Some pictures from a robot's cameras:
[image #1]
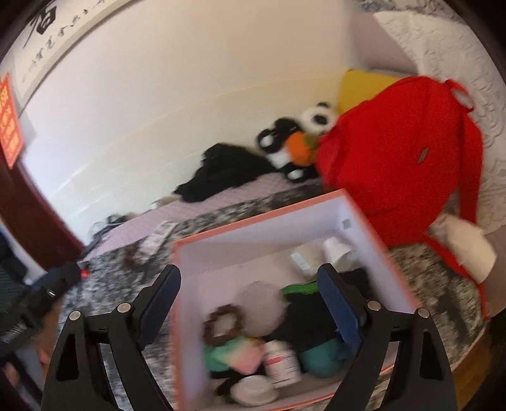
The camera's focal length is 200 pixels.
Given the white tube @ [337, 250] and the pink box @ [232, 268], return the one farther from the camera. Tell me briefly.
The pink box is further away.
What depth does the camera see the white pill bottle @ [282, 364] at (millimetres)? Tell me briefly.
It's roughly 229 millimeters from the lens.
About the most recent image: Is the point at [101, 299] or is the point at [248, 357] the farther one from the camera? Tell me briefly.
Looks like the point at [101, 299].
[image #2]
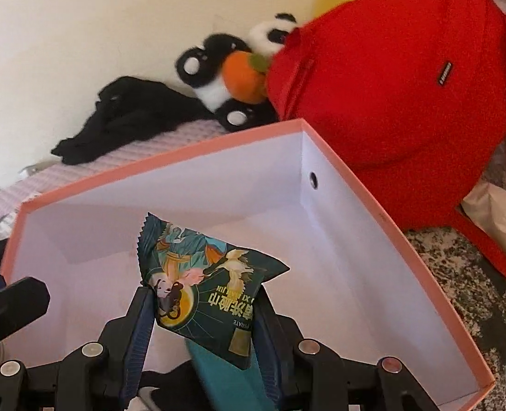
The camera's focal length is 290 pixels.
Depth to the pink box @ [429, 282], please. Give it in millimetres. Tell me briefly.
About 166 millimeters.
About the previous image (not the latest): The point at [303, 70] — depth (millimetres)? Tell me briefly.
I'd say 535 millimeters.
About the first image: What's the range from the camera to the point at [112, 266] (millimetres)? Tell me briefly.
About 550 millimeters.
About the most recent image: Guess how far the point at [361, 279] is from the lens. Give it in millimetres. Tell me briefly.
Approximately 262 millimeters.
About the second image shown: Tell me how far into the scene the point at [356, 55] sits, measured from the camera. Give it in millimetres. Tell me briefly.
Estimated at 325 millimeters.
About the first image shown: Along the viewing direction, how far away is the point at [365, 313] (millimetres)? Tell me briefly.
Roughly 66 millimeters from the viewpoint.
